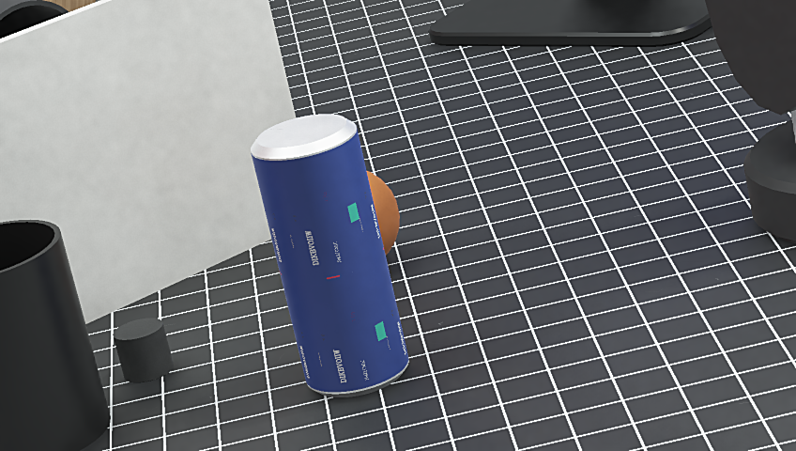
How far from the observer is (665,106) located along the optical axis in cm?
162.5

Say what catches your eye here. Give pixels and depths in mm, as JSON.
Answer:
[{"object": "can", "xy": [330, 255], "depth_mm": 1279}]

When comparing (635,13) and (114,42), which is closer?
(114,42)

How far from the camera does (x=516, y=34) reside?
180.6 centimetres

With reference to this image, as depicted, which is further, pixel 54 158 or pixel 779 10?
pixel 54 158

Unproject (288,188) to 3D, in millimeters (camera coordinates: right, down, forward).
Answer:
(-53, -18, 1269)

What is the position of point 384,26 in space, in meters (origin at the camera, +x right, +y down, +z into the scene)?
(-0.010, -0.145, 1.927)

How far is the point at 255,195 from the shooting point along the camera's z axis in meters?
1.539

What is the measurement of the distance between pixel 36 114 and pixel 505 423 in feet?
1.162

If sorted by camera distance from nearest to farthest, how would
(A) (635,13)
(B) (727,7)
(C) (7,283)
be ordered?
(C) (7,283), (B) (727,7), (A) (635,13)

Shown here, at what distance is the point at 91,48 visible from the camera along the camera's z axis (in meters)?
1.457

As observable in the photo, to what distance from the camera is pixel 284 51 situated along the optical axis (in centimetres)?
192.1

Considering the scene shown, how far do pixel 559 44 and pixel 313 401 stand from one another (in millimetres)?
539

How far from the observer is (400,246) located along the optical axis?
1.493 meters

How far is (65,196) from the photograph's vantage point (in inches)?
57.53

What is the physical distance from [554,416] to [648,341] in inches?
3.29

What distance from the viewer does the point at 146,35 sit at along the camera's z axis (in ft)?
4.845

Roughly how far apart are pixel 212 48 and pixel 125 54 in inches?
2.28
